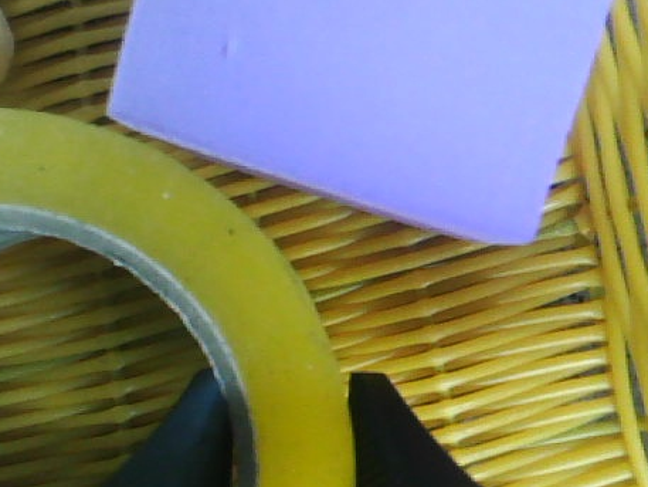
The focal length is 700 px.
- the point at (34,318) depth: 15 cm
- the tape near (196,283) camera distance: 10 cm
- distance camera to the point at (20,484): 15 cm
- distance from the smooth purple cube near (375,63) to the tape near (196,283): 4 cm
